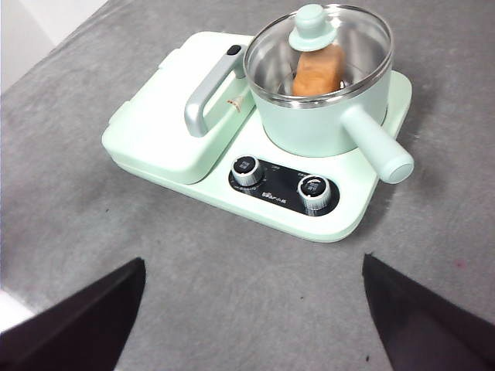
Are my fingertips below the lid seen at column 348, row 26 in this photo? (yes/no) yes
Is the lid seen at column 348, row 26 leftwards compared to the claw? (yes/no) no
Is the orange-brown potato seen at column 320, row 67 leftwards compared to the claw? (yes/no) no
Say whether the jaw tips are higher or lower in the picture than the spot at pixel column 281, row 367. higher
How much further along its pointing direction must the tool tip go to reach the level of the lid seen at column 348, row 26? 32.7 centimetres
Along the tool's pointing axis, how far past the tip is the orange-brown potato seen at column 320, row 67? 28.4 centimetres
